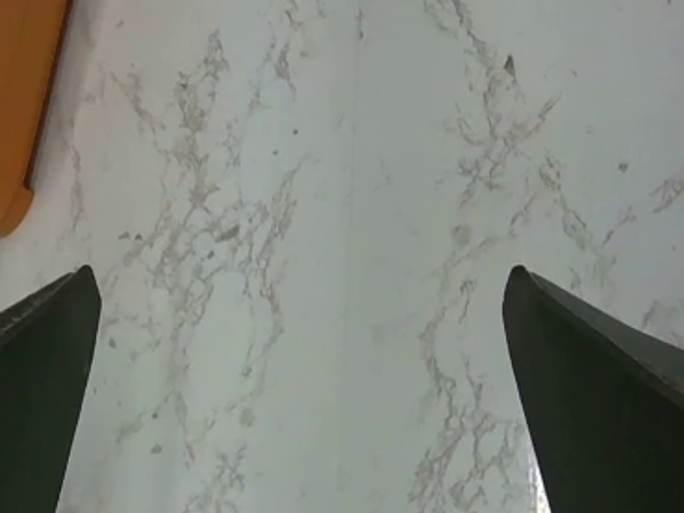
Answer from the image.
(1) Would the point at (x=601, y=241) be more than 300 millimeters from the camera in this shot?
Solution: yep
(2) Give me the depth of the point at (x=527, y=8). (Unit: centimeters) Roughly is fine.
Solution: About 43 centimeters.
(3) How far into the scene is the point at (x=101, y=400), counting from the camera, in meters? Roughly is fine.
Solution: It's 0.59 meters away.
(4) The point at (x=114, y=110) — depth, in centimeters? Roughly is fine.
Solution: Somewhere near 67 centimeters.
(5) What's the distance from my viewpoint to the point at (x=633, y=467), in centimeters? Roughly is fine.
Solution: That's 10 centimeters.
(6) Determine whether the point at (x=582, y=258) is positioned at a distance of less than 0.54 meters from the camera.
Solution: yep
